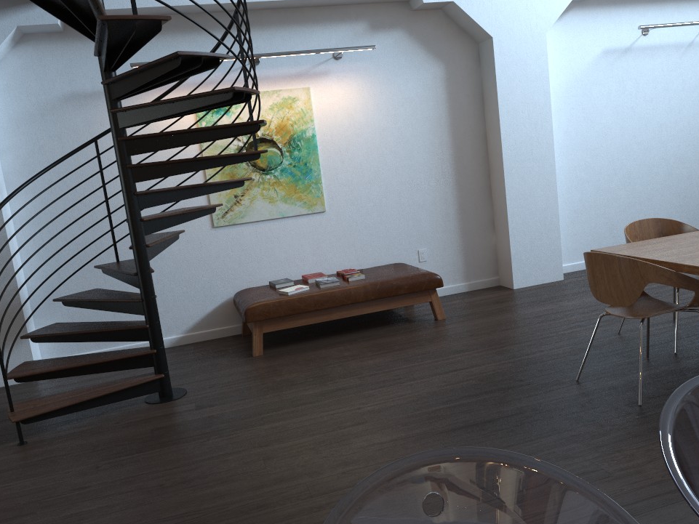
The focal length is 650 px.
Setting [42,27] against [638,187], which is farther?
[638,187]

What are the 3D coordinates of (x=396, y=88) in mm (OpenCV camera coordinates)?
(472, -1732, 6438)

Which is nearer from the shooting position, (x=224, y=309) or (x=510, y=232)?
(x=224, y=309)

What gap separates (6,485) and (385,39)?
4.94 m

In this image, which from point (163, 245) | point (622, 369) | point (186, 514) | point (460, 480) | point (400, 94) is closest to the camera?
point (460, 480)

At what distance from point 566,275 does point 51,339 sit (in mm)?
5128

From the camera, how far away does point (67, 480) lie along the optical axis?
351cm

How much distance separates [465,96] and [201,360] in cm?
372

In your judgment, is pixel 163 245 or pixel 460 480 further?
pixel 163 245

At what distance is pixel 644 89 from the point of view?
722cm

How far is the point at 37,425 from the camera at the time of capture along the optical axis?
14.5 feet

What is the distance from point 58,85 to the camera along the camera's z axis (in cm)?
562

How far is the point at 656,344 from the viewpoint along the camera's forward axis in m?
4.47

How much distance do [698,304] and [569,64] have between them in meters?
4.06

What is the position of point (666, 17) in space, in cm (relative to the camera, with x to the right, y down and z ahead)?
(355, -273, 719)

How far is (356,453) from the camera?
11.1 ft

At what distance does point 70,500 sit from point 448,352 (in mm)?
2756

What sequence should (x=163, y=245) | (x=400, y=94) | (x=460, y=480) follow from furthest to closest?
(x=400, y=94) → (x=163, y=245) → (x=460, y=480)

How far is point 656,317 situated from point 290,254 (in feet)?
10.8

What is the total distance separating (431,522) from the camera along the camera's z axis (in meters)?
1.05

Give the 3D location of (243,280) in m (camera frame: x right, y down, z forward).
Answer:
(-1.02, 0.18, 6.24)

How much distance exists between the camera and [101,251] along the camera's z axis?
5.86 m

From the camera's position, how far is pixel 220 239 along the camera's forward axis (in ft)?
20.1
